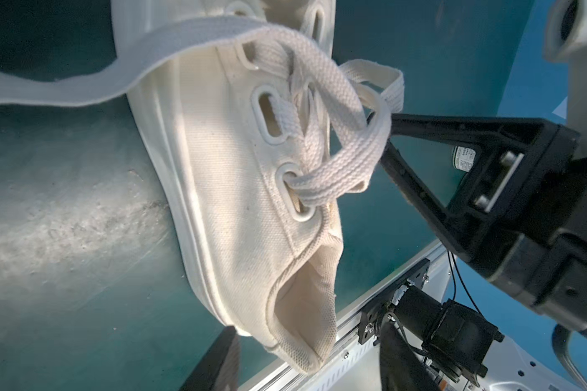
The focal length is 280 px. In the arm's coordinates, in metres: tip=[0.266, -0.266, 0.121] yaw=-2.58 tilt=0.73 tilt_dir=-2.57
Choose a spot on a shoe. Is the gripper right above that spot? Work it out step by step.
Shoe: pixel (240, 92)
Going straight down, the gripper lands at: (226, 242)
Offset right in the image ≈ 0.014 m
Offset up in the image ≈ 0.062 m
Image right, in the arm's axes = (cos(yaw), sin(yaw)) = (cos(-2.58), sin(-2.58)) = (-0.846, -0.533)
Image up, in the arm's axes = (-sin(yaw), cos(yaw)) = (0.533, -0.846)
Move = offset right · image right + offset up · image up = 0.014 · (-0.846, -0.533) + 0.062 · (0.533, -0.846) = (0.021, -0.060) m
Goal = tip + move = (0.266, -0.266) + (0.021, -0.060) = (0.287, -0.326) m
Distance to move = √(0.021² + (-0.060)²) = 0.064 m
Lined up (within 0.02 m)? 0.064 ≥ 0.02, so no
